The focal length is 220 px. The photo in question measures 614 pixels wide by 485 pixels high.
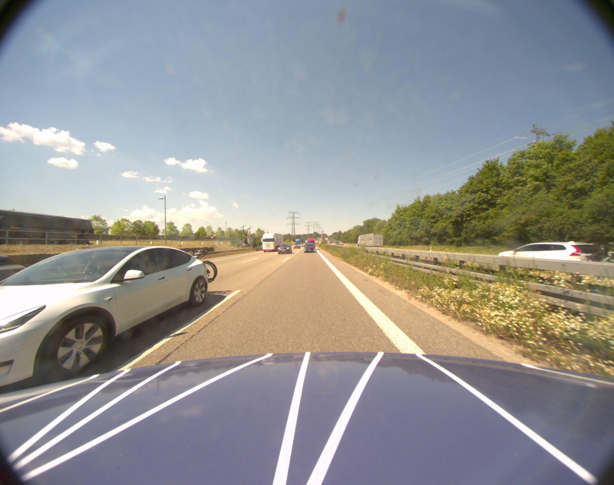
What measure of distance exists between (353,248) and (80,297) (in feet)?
52.9

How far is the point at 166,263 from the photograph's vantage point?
472 centimetres

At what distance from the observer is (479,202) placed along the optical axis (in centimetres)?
3512

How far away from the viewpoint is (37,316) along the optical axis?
2507 millimetres

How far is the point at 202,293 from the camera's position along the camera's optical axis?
5.77 metres

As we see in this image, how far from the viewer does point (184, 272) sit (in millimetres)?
5230

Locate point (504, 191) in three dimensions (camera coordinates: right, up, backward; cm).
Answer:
(3381, 925, -3718)

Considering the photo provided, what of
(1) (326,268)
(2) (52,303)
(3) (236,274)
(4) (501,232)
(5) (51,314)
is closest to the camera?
(5) (51,314)

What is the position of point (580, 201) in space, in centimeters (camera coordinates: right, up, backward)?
(2913, 468, -2308)

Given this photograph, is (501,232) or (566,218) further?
(501,232)

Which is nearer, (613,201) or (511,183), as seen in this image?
(613,201)

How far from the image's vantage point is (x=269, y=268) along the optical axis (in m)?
14.9

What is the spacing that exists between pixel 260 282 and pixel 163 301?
5.27 m

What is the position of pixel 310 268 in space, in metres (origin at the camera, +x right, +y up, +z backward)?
(0.17, -1.53, -14.21)

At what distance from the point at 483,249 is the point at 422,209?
25.6 meters

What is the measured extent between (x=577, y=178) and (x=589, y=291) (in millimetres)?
33225

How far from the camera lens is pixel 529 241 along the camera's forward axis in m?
26.6

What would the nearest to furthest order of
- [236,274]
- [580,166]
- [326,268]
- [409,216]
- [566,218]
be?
1. [236,274]
2. [326,268]
3. [566,218]
4. [580,166]
5. [409,216]

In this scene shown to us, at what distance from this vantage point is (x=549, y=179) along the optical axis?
2959cm

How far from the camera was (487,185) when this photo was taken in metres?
35.0

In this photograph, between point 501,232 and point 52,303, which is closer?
point 52,303

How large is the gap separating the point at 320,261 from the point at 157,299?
50.8ft

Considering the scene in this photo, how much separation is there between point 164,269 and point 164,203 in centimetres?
2840
